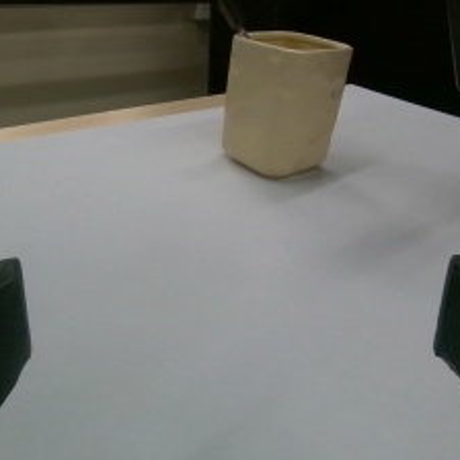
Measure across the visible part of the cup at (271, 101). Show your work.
True size ≈ 9.4 cm
Opposite edges: (229, 92), (335, 116)
Apparent size = √((335 - 229)² + (116 - 92)²) = 109 px
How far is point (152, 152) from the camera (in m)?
0.430
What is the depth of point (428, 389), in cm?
21.6
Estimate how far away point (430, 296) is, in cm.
27.6
